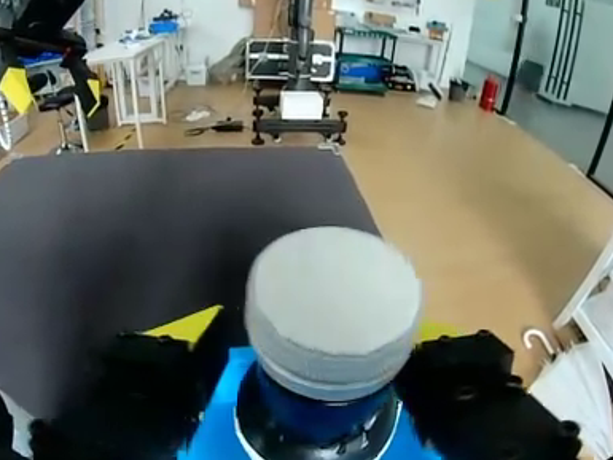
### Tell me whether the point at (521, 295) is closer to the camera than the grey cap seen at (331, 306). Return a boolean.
false

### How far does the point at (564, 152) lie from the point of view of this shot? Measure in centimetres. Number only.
263.3

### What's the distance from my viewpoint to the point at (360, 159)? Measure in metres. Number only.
2.237

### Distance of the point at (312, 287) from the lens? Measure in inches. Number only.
2.9

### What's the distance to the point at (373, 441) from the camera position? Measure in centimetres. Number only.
9.7

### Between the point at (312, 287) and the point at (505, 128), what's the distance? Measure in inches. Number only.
150.5

